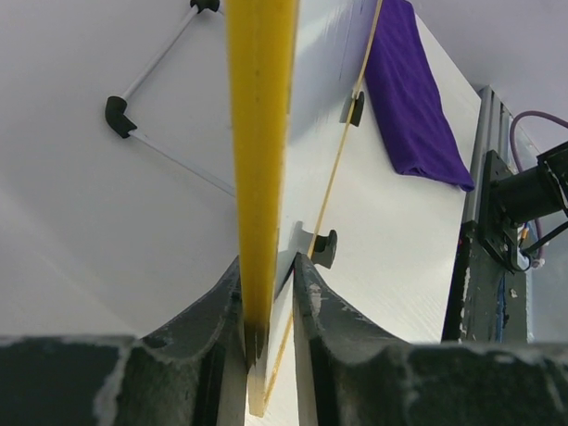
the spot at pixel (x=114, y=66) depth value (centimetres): 24.8
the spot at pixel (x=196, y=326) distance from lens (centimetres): 8.2
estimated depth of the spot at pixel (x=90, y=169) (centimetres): 21.4
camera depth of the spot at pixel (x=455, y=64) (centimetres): 66.0
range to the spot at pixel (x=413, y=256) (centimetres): 37.5
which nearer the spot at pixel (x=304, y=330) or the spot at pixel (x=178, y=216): spot at pixel (x=304, y=330)
